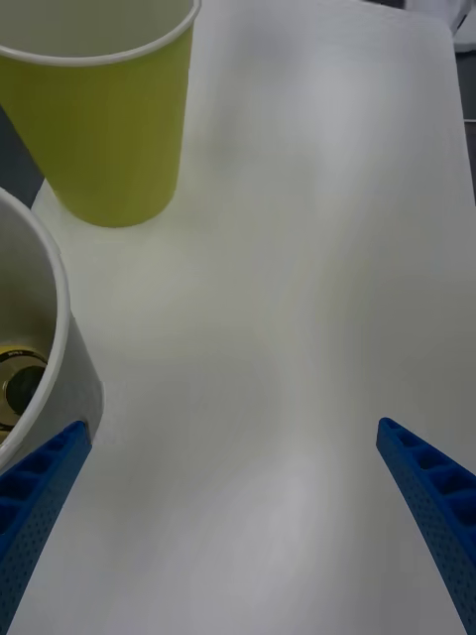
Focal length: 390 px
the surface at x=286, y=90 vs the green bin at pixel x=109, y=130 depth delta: 28.3 cm
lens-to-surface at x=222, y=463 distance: 39.3 cm
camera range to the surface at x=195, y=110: 57.9 cm
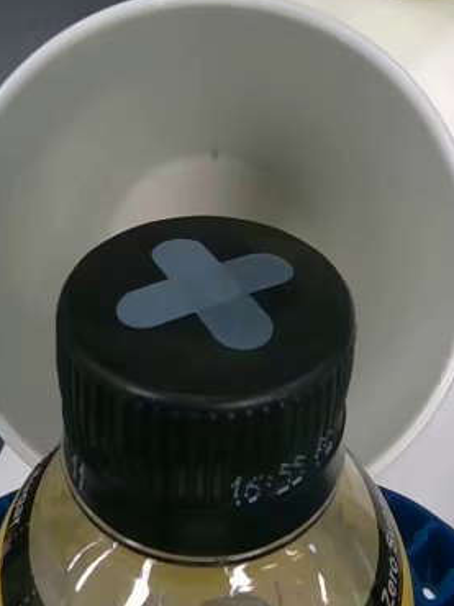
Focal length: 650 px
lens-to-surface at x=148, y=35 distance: 25.1 cm
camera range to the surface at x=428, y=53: 46.2 cm
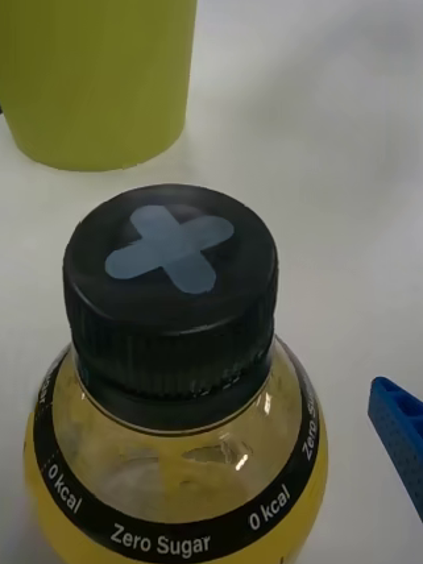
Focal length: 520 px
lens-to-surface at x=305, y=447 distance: 9.5 cm
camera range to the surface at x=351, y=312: 32.8 cm
